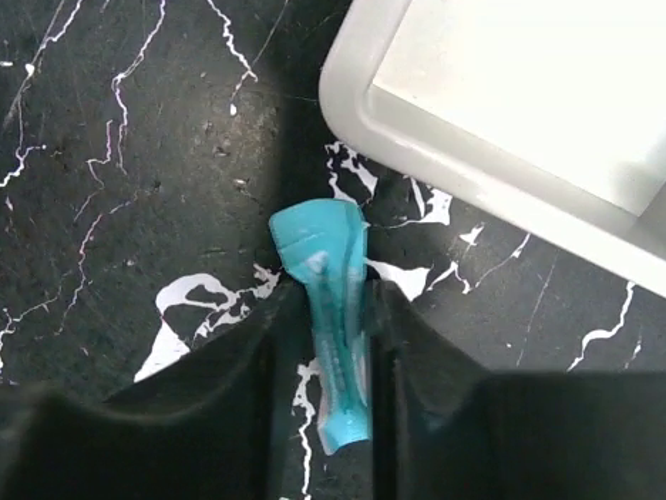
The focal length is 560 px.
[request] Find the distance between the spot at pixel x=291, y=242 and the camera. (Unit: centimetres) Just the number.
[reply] 13.7
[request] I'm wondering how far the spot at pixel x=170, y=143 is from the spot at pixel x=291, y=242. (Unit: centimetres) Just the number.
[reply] 3.8
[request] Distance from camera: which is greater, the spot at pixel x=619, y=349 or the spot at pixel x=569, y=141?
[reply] spot at pixel x=619, y=349
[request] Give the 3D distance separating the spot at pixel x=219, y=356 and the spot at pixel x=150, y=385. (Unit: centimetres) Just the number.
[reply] 1.5
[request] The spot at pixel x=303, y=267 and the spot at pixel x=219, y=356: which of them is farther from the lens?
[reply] spot at pixel x=303, y=267
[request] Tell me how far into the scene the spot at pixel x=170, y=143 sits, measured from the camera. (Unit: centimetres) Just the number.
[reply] 13.7
